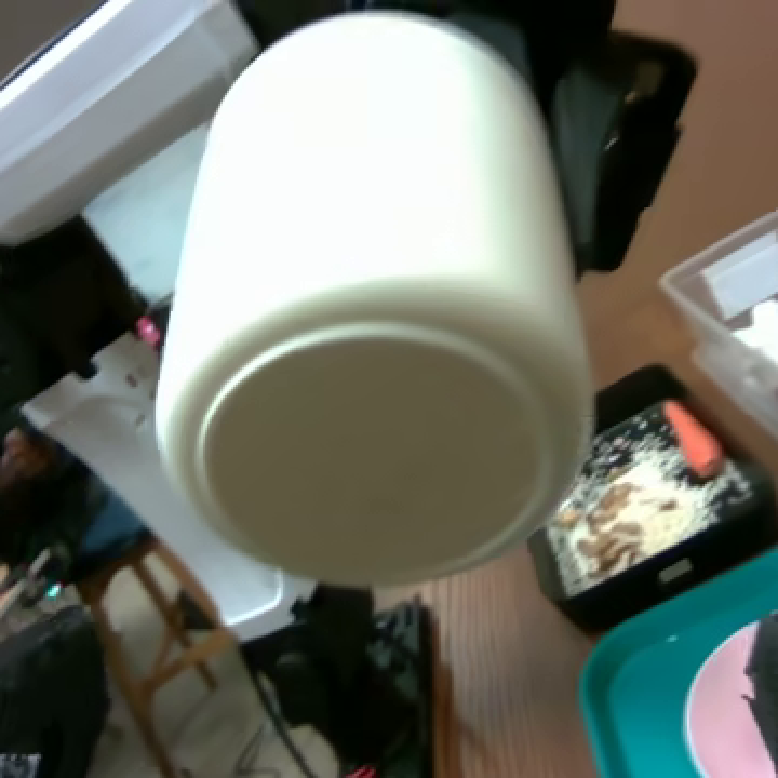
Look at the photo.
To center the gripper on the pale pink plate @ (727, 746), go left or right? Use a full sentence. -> Aligning the TCP with the pale pink plate @ (727, 746) requires a shift to the right.
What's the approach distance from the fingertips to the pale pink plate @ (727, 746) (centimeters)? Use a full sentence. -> Ignoring sideways offset, the pale pink plate @ (727, 746) is ahead of the fingertips along the gripper's axis by 19.4 cm.
